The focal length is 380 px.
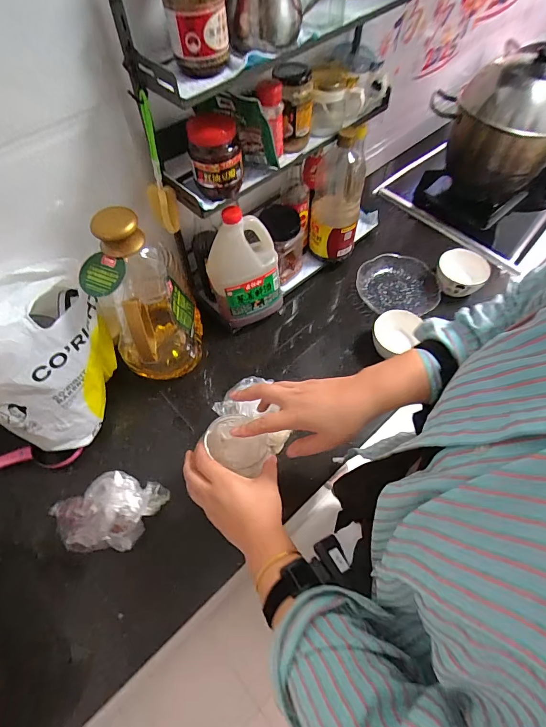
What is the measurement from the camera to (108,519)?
1.735 feet

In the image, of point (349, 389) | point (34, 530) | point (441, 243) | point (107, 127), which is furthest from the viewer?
point (441, 243)

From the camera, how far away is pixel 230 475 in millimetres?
491

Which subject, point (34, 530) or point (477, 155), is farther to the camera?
point (477, 155)

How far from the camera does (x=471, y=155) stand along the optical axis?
2.968 feet

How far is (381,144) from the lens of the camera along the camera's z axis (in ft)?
3.85

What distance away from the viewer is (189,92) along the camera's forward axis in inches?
18.99

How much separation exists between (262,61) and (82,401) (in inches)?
23.36

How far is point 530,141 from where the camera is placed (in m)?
0.84

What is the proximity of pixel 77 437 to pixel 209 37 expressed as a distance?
2.093 feet

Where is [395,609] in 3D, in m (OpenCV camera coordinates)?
(0.115, 0.231, 0.355)

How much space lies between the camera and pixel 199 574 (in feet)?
2.10

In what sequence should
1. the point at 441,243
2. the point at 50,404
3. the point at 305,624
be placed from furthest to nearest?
1. the point at 441,243
2. the point at 50,404
3. the point at 305,624

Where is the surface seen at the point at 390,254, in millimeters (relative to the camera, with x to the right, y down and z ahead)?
(294, -272, 942)

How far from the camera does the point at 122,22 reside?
45.4 centimetres

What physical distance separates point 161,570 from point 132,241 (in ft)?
1.75

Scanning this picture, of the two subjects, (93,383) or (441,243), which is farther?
(441,243)

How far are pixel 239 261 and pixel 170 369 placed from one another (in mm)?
257

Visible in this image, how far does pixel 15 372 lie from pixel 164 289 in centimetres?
25.4

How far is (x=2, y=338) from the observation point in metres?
0.53

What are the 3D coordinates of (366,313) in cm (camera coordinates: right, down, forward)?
(22.1, -11.8, 89.1)

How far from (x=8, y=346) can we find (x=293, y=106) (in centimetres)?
59.3
